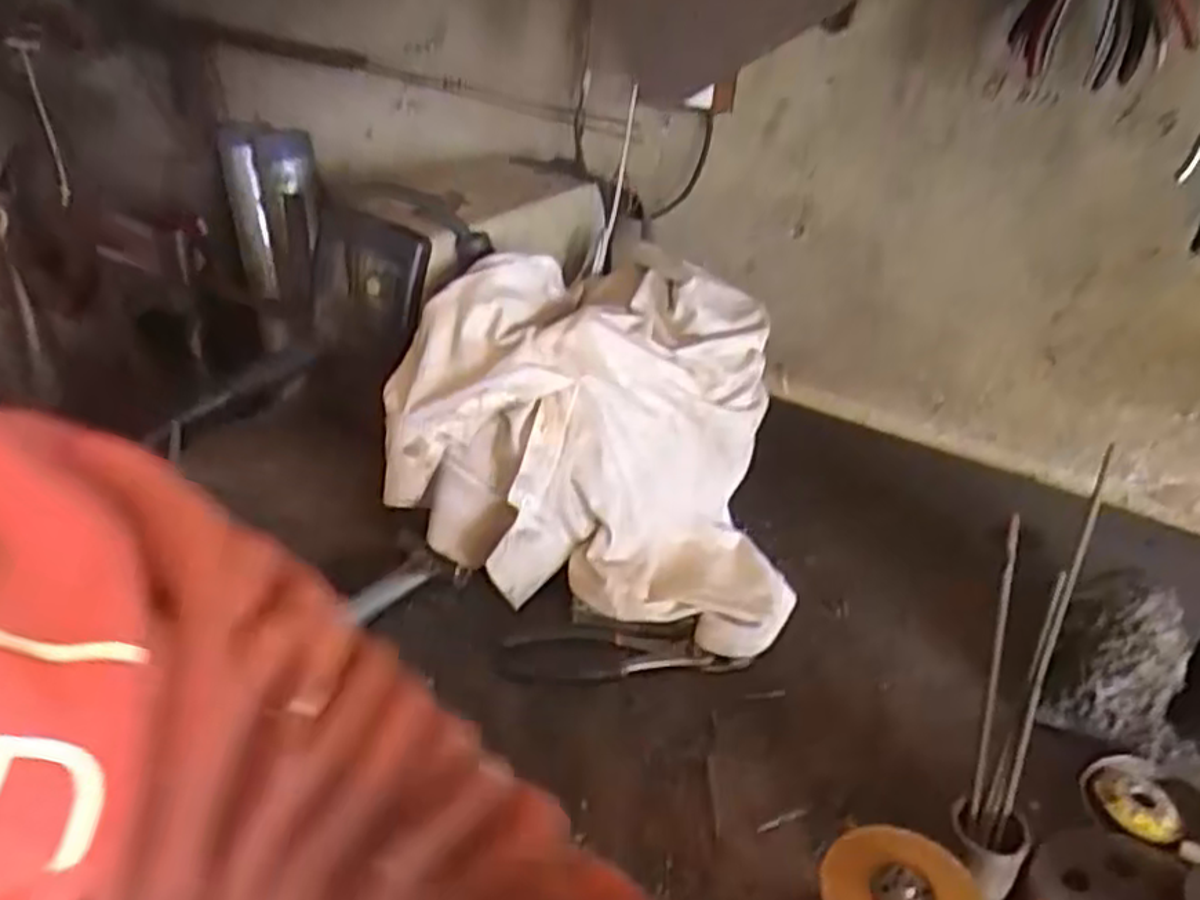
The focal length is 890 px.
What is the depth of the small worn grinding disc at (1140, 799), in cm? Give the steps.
Edge pixels: (1102, 756), (1164, 845)
True size ≈ 7.2 cm
Size in pixels = √((1164 - 1102)² + (845 - 756)²) = 108 px
Distance from the camera = focal length × true size / size in pixels = 890 × 7.2 / 108 = 59.3 cm
